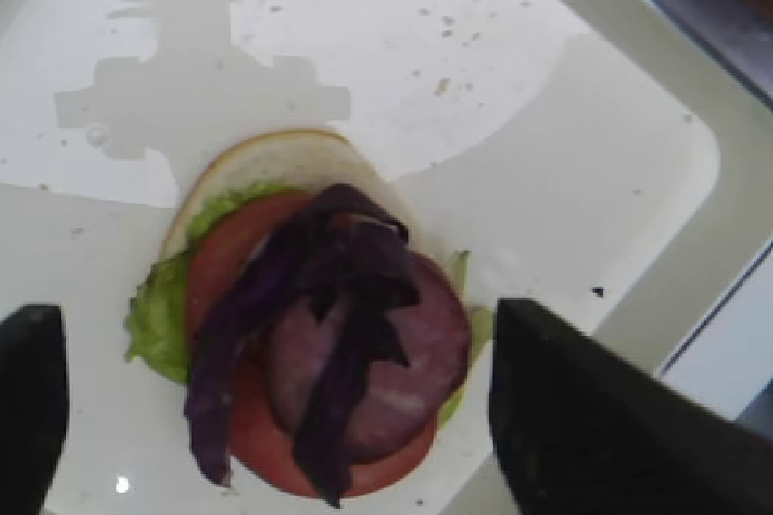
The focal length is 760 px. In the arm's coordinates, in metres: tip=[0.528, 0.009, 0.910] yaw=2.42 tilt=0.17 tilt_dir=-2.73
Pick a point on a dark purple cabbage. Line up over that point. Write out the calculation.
Dark purple cabbage: pixel (355, 262)
Where the gripper would land: (251, 203)
Gap right in the picture: about 0.024 m
Gap up in the picture: about -0.009 m
Picture right, in the arm's axes = (cos(yaw), sin(yaw)) = (cos(2.42), sin(2.42)) = (-0.751, 0.661)
Picture up, in the arm's axes = (-sin(yaw), cos(yaw)) = (-0.661, -0.751)
Move = gap right * picture right + gap up * picture up = 0.024 * (-0.751, 0.661) + (-0.009) * (-0.661, -0.751) = (-0.012, 0.023) m
New position = tip + move = (0.528, 0.009) + (-0.012, 0.023) = (0.516, 0.032) m
Length of the move = sqrt((-0.012)^2 + 0.023^2) = 0.026 m
Lined up already (within 0.02 m)? 0.026 >= 0.02, so no
